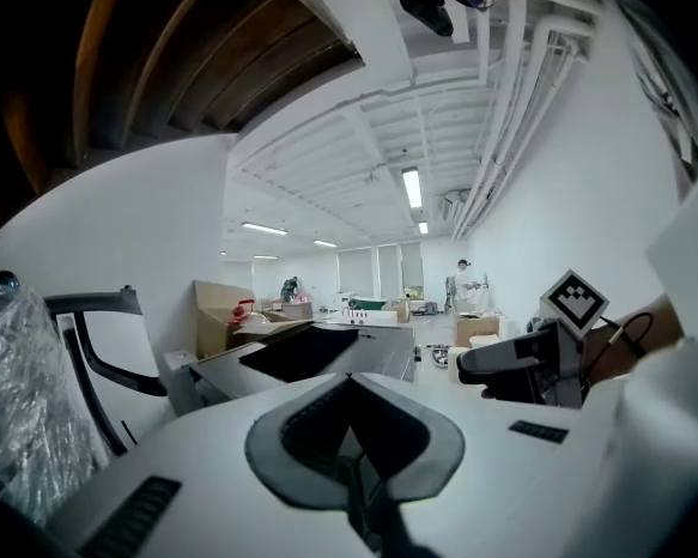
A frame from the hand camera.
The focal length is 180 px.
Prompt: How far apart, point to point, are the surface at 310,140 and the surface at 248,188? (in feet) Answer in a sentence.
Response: Between the surface at 310,140 and the surface at 248,188, the distance is 3.7 ft.

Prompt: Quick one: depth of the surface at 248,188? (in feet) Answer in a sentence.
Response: From where the picture was taken, the surface at 248,188 is about 7.2 ft away.

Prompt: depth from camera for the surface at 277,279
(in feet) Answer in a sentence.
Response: The distance between the lens and the surface at 277,279 is 19.5 ft.

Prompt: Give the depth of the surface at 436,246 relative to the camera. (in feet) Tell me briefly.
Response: The surface at 436,246 is at a depth of 15.6 ft.

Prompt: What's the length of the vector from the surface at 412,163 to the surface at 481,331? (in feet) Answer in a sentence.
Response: The distance separating the surface at 412,163 and the surface at 481,331 is roughly 8.3 ft.

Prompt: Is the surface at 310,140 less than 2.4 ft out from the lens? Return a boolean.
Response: False

